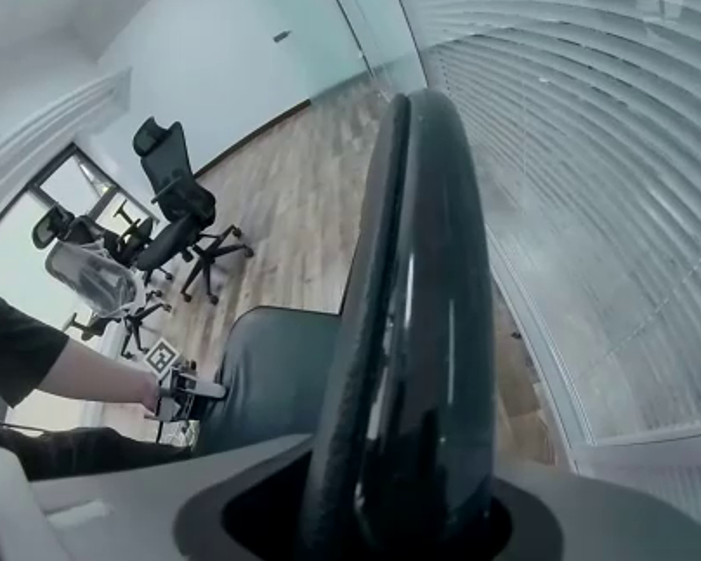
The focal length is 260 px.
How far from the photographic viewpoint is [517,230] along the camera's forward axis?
25.53 inches

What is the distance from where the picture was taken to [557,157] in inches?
13.24

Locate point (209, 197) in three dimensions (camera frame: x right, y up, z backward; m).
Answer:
(-1.009, 0.603, -1.748)

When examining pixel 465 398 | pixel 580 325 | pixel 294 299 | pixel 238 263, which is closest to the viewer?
pixel 465 398

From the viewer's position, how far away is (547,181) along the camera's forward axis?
15.82 inches

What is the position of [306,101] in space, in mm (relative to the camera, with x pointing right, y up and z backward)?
(-777, 2979, -3962)

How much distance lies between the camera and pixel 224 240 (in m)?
2.19

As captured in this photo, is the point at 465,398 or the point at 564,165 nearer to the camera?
the point at 465,398

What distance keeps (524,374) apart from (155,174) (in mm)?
2648

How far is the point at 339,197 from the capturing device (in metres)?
1.73

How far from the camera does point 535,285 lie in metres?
0.65

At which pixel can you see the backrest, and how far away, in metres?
(406, 356), 0.070 metres

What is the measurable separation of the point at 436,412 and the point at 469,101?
32.34 inches

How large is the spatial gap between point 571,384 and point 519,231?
446 mm

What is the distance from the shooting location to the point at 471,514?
52 mm

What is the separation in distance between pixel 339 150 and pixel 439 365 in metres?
2.48

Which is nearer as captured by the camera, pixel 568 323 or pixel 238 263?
pixel 568 323

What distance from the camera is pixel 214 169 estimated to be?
4.64 m
